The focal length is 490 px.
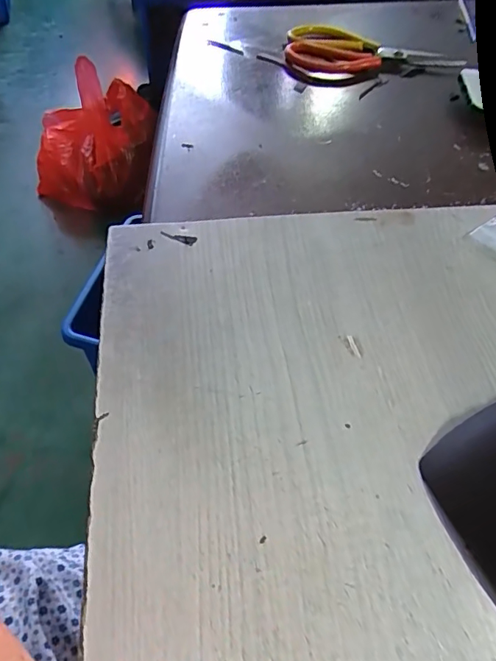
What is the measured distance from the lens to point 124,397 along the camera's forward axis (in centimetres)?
26.9

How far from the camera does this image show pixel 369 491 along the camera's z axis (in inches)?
9.74

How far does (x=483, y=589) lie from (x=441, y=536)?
2.7cm

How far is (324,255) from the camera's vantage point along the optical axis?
34.7 centimetres

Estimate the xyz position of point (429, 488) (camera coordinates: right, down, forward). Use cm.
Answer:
(9.4, 8.2, 25.2)

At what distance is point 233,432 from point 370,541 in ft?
0.281

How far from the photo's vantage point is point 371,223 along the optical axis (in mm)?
370

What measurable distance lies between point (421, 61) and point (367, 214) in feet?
0.958

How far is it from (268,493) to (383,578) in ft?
0.210

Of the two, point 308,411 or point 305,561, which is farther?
point 308,411

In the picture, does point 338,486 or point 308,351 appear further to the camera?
point 308,351

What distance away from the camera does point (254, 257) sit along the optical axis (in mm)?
341

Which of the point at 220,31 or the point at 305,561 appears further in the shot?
the point at 220,31

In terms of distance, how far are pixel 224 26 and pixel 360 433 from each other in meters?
0.540

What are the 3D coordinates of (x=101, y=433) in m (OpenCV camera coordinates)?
(-0.076, 0.054, 0.253)

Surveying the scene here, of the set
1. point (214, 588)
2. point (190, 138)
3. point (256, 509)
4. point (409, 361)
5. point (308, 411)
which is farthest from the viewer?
point (190, 138)

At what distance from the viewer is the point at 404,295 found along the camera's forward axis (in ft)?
1.090

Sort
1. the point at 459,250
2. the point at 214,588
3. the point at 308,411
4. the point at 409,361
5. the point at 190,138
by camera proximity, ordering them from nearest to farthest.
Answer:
the point at 214,588
the point at 308,411
the point at 409,361
the point at 459,250
the point at 190,138

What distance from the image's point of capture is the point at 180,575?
0.217 m

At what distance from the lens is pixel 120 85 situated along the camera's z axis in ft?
4.076

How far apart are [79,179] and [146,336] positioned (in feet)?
3.840

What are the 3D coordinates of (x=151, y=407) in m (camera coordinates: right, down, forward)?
(-0.053, 0.042, 0.266)

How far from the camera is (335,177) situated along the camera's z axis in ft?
1.345
